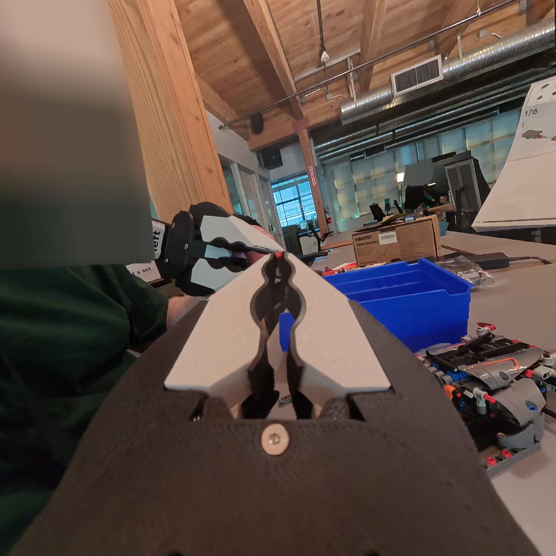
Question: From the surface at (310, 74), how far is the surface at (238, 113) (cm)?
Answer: I'd say 146.5 cm.

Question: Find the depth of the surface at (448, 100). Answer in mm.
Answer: 4470 mm from the camera.

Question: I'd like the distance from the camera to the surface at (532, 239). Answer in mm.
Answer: The camera is 2091 mm from the surface at (532, 239).

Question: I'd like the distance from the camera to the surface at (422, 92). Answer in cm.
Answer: The surface at (422, 92) sits about 386.2 cm away.

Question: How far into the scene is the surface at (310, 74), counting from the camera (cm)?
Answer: 392.8 cm.

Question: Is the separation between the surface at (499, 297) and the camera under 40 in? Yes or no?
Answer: Yes.

